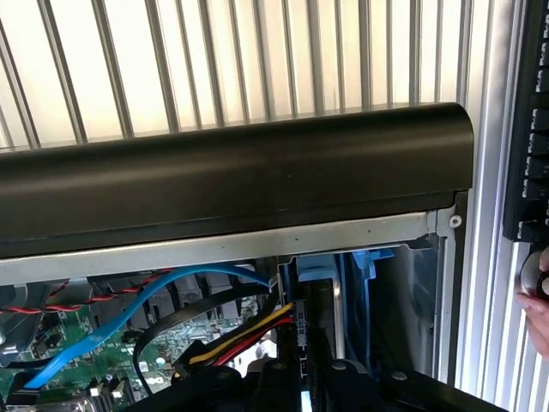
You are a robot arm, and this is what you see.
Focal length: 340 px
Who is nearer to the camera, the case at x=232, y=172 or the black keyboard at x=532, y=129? The case.
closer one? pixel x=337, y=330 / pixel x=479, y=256 Pixel x=337, y=330.
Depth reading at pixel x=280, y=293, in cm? 15.3 cm.
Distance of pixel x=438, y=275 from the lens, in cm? 14.1 cm.
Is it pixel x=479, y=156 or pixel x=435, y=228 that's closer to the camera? Pixel x=435, y=228.
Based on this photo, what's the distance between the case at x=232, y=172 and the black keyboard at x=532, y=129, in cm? 27.2 cm.
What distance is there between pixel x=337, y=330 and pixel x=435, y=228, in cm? 6.9 cm.
